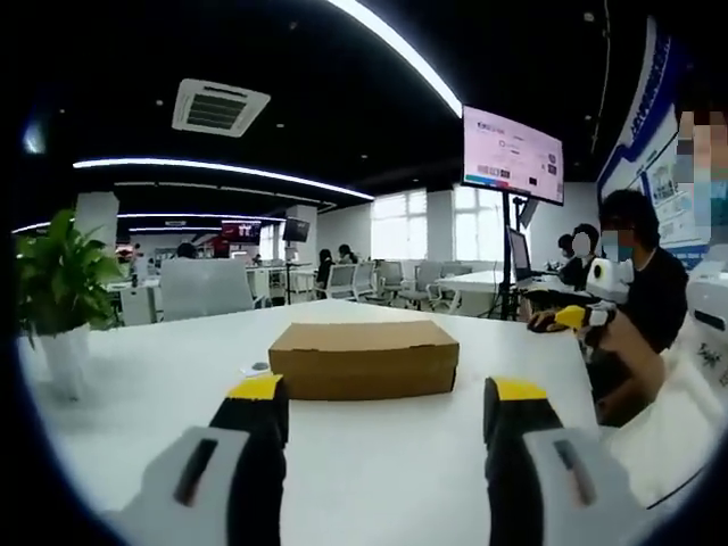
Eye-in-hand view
### From the wall screen @ (510, 154), how far is the brown cardboard shoe box @ (364, 358)?
about 0.996 metres

### Given pixel (471, 337) and the brown cardboard shoe box @ (364, 358), return the one closer to the camera.
the brown cardboard shoe box @ (364, 358)

### How far apart, point to point, are pixel (471, 337) and pixel (274, 196)?
about 5.835 metres

